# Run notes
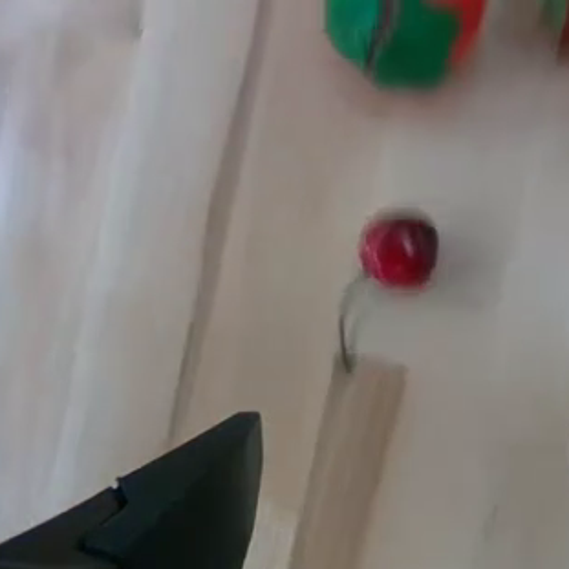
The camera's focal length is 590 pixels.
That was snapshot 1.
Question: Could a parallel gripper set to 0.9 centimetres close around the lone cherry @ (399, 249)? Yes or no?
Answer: No

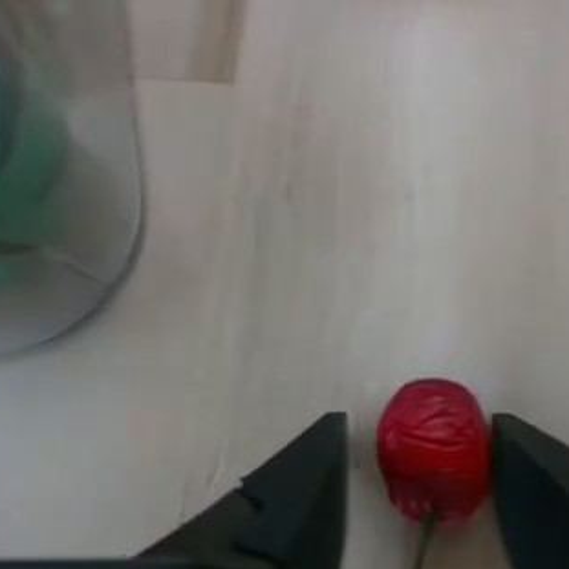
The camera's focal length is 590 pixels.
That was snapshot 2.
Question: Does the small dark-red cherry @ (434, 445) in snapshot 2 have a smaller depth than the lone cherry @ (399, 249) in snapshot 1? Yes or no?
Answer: Yes

